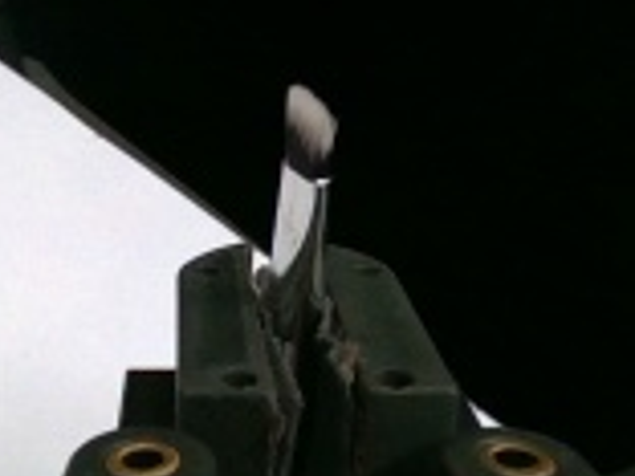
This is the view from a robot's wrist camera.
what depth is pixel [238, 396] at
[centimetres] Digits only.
7.8
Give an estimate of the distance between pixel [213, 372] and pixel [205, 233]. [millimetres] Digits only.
382
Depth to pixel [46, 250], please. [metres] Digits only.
0.391
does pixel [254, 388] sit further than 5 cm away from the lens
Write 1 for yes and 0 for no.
1
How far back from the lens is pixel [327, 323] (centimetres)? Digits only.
9.3
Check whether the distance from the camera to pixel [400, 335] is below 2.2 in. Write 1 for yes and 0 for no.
0
